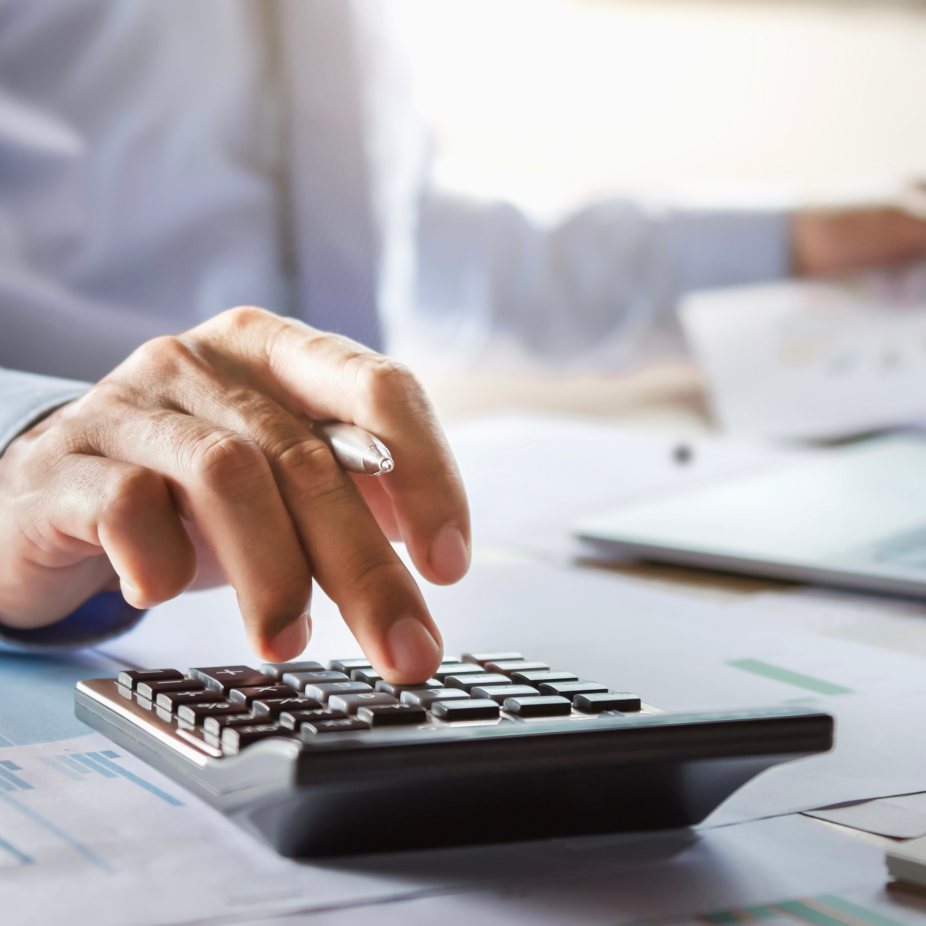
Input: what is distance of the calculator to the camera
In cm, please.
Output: ~43.0 cm.
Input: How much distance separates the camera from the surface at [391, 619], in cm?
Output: ~49.6 cm.
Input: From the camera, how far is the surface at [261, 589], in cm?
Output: ~50.9 cm.
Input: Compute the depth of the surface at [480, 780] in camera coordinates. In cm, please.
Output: ~43.7 cm.
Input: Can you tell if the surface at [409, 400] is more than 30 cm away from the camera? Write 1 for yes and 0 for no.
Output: 1
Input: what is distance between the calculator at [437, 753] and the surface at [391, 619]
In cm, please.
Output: ~7.2 cm.
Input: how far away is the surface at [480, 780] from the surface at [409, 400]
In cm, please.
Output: ~14.8 cm.
